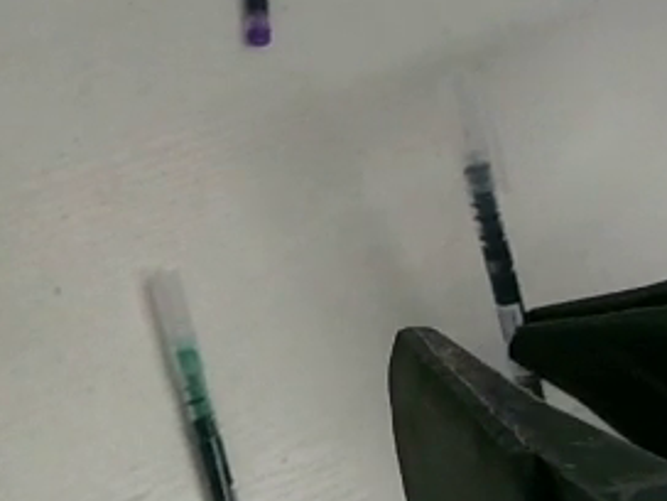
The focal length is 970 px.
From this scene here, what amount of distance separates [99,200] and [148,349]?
60 mm

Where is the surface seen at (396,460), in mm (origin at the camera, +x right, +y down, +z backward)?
(24, 85, -402)

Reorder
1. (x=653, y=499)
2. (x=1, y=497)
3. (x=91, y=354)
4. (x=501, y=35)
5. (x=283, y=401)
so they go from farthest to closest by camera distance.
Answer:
(x=501, y=35) → (x=283, y=401) → (x=91, y=354) → (x=1, y=497) → (x=653, y=499)

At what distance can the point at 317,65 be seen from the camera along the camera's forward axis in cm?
41.3

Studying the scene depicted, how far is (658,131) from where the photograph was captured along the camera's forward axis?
0.492 m

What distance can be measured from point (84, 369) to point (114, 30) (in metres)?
0.134

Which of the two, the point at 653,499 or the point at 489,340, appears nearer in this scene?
the point at 653,499

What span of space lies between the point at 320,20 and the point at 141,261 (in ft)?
0.439

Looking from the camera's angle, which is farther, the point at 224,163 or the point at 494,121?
the point at 494,121

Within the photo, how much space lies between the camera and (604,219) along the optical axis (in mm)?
469

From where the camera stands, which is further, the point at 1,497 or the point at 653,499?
the point at 1,497

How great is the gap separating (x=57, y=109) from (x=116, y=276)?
68 millimetres

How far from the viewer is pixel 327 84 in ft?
1.359

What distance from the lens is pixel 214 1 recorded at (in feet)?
1.300

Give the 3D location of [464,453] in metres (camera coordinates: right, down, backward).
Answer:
(0.015, 0.023, -0.114)

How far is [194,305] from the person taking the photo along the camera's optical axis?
0.373m

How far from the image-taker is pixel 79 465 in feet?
1.128

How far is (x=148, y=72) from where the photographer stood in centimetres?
37.8

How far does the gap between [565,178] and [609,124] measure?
0.040m

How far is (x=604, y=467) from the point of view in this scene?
94mm

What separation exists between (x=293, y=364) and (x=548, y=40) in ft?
0.665

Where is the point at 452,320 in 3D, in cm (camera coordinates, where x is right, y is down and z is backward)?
(4.9, 3.0, -42.4)

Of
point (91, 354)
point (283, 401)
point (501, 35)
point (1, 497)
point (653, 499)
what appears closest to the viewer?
point (653, 499)
